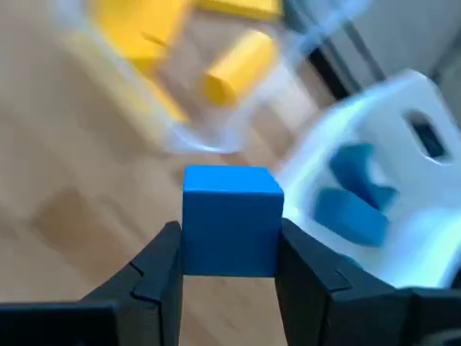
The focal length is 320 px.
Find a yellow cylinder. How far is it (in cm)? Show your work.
Pixel: (243, 65)
Edges: (209, 99), (270, 38)
Size in the image = sqrt((270 - 209)^2 + (99 - 38)^2) = 86 px
True size: about 6.8 cm
Depth = focal length * true size / size in the image = 320 * 6.8 / 86 = 25.3 cm
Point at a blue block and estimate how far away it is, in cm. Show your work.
Pixel: (232, 194)
Edges: (183, 219), (280, 222)
Size in the image = sqrt((280 - 183)^2 + (222 - 219)^2) = 97 px
True size: about 2.9 cm
Depth = focal length * true size / size in the image = 320 * 2.9 / 97 = 9.6 cm
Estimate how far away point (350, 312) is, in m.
0.057
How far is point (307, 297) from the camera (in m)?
0.073
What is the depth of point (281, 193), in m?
0.096
